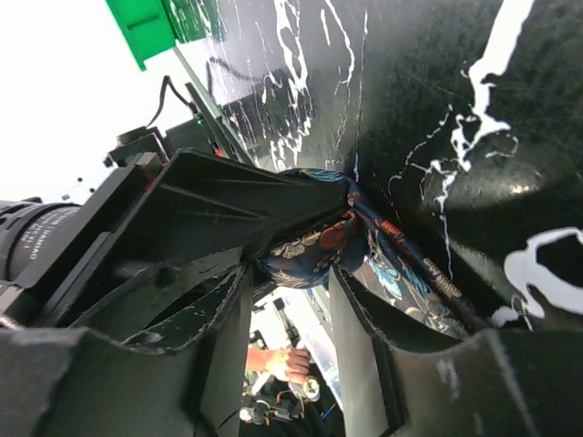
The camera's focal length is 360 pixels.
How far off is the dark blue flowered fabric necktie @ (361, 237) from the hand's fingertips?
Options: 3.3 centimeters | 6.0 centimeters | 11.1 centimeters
3.3 centimeters

